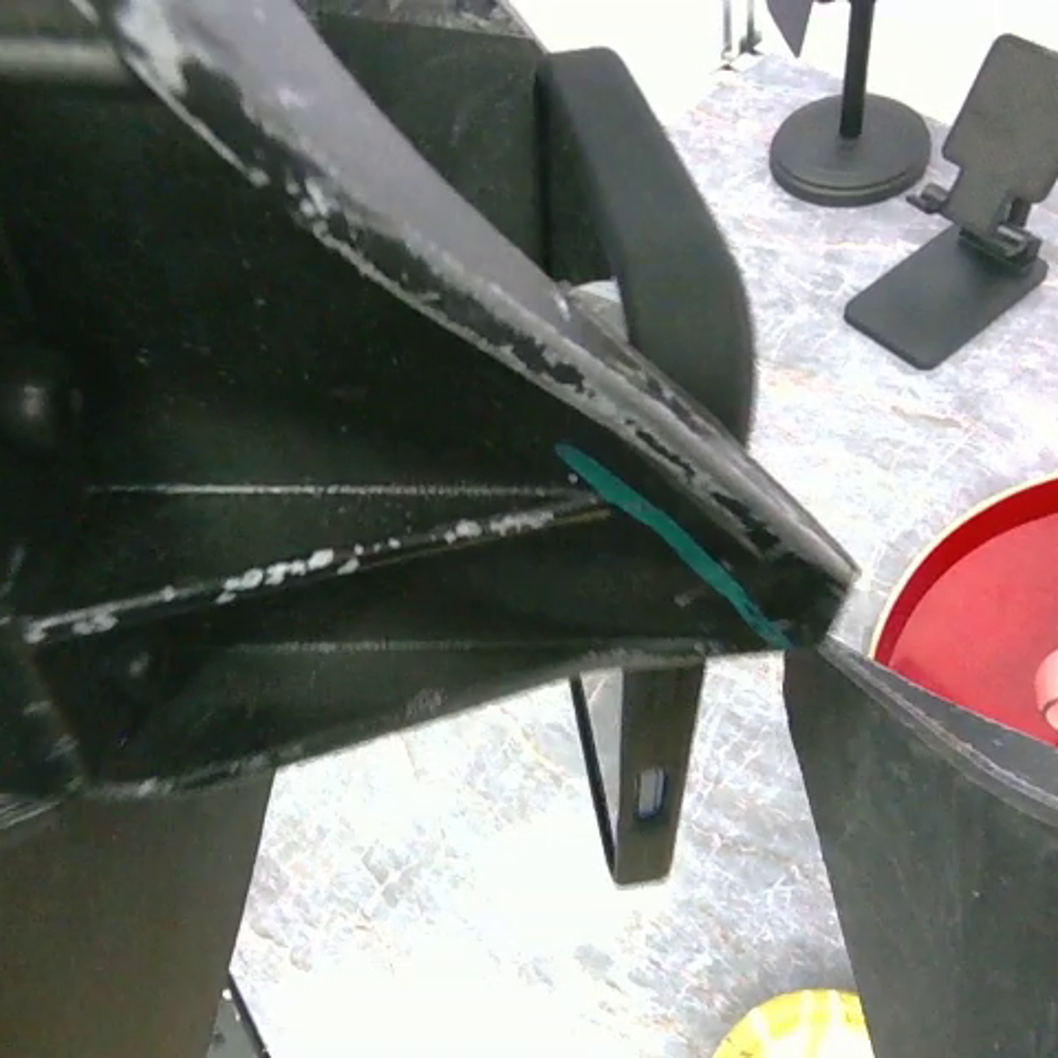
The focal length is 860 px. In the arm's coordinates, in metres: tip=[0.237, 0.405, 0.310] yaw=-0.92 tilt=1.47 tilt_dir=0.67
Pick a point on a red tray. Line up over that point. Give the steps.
Red tray: pixel (1054, 563)
Going straight down, the gripper lands at: (664, 936)
Error right in the picture ≈ 0.214 m
Error up in the picture ≈ 0.165 m
Picture right, in the arm's axes = (cos(yaw), sin(yaw)) = (cos(-0.92), sin(-0.92)) = (0.606, -0.796)
Picture up, in the arm's axes = (-sin(yaw), cos(yaw)) = (0.796, 0.606)
Move = error right × picture right + error up × picture up = 0.214 × (0.606, -0.796) + 0.165 × (0.796, 0.606) = (0.261, -0.070) m
New position = tip + move = (0.237, 0.405) + (0.261, -0.070) = (0.498, 0.335) m
Length of the move = √(0.261² + (-0.070)²) = 0.270 m
Lined up before moving (within 0.02 m)? 0.270 ≥ 0.02, so no
